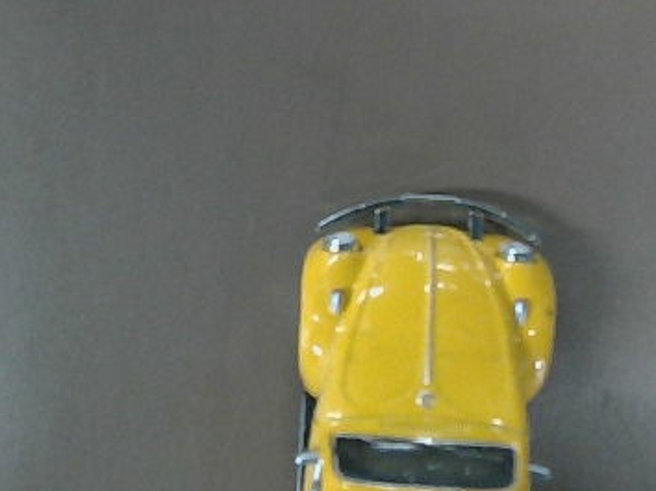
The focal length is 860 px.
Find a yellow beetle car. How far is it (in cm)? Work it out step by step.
Location: (423, 467)
Endpoints: (297, 457), (529, 461)
Span in the image = √((529 − 297)² + (461 − 457)²) = 232 px
Actual span ≈ 4.0 cm
Depth = focal length × actual span / span in the image = 860 × 4.0 / 232 = 14.8 cm
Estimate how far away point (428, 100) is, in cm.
18.1
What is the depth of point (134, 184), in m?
0.182
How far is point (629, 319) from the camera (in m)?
0.183
